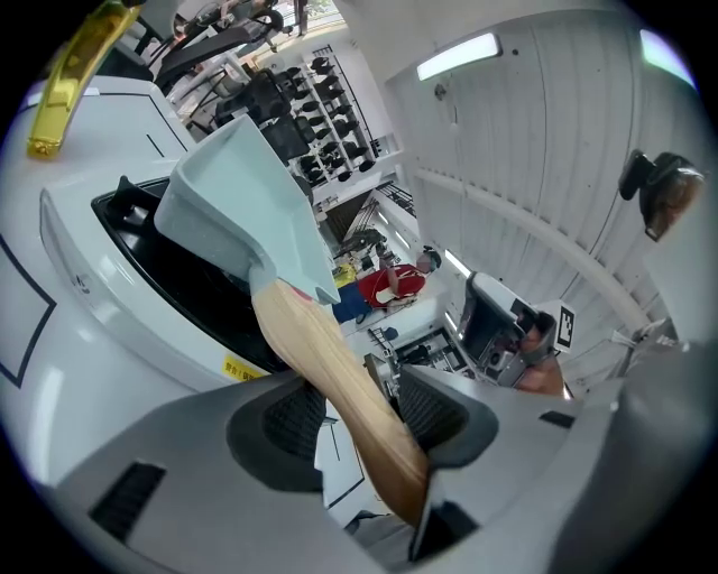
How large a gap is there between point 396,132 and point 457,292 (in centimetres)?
420.9

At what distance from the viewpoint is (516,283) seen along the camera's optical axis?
2073 mm

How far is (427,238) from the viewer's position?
175.09 inches

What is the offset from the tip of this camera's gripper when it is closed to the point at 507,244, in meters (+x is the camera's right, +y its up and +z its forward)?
(2.102, 0.668, 1.853)

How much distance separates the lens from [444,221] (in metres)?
3.413

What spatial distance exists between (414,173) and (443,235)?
1.616 m

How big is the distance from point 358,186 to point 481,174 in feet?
13.006

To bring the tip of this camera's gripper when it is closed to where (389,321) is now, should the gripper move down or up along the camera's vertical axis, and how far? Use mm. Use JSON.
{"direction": "down", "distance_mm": 964}

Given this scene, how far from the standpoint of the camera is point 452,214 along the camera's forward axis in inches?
117.98

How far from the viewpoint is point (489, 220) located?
210.0cm

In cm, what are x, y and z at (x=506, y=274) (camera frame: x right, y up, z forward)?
(233.0, 21.4, 223.1)

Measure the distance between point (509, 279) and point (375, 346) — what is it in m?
3.922

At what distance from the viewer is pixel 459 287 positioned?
417.0 centimetres

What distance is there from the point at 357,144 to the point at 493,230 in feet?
8.795

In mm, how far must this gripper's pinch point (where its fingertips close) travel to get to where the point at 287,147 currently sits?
2335

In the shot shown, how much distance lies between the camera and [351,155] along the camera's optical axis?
93.39 inches

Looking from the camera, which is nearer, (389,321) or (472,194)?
(472,194)

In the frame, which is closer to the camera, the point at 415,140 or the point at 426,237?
the point at 415,140

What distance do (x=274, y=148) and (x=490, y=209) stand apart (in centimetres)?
275.7

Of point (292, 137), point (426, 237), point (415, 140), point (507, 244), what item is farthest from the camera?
point (426, 237)

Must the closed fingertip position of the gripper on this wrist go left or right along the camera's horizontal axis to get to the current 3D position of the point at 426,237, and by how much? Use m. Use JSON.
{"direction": "right", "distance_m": 1.806}

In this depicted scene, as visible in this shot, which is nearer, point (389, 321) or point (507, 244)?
point (507, 244)

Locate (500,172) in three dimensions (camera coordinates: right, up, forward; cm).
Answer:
(167.9, 139.3, 145.5)

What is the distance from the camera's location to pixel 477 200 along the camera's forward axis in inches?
77.10

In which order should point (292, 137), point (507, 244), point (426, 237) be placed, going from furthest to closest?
1. point (426, 237)
2. point (507, 244)
3. point (292, 137)

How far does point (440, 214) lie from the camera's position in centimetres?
343.9

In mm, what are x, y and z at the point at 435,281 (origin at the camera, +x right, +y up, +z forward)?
(2294, 167, 4971)
